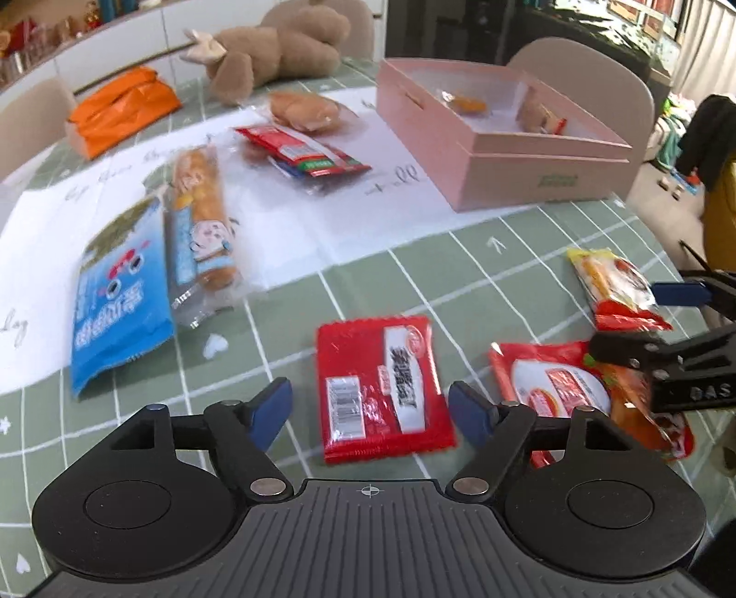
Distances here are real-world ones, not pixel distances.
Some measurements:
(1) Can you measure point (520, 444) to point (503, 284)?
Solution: 15.0cm
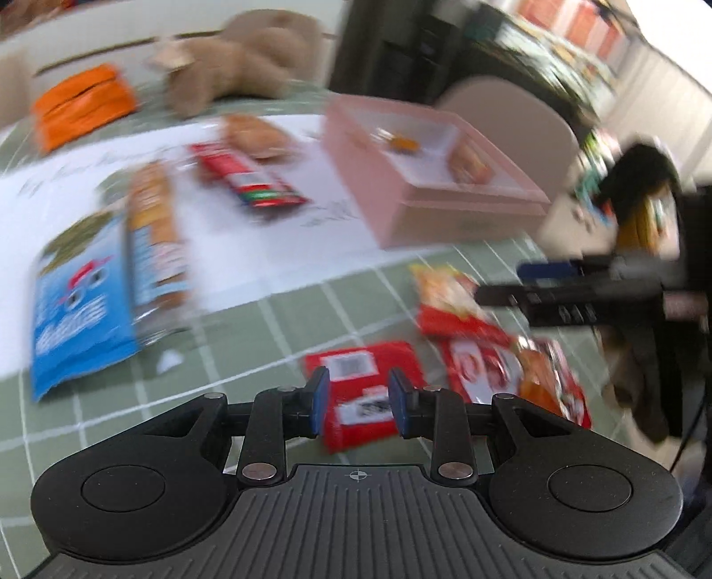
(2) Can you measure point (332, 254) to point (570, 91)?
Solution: 196.1cm
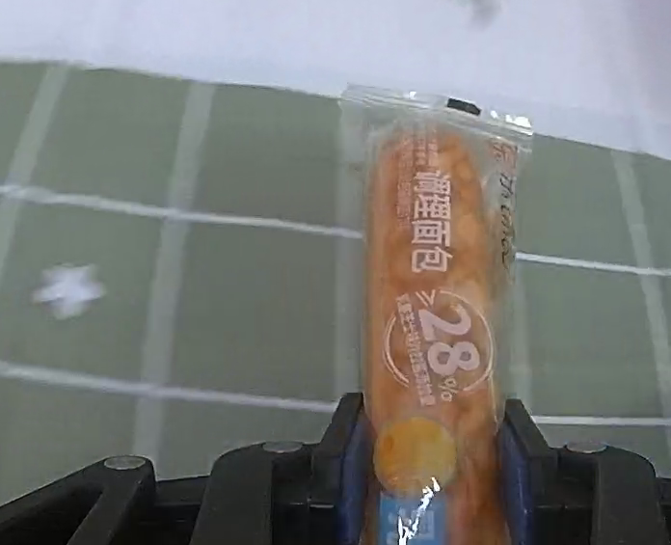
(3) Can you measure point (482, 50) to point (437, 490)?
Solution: 17.1cm
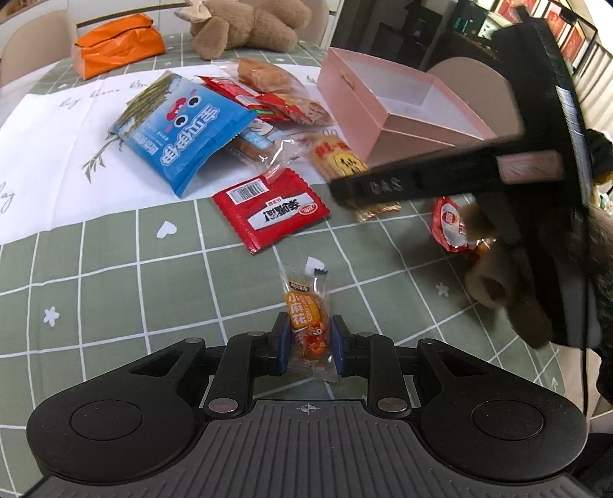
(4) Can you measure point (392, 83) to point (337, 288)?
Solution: 35.9cm
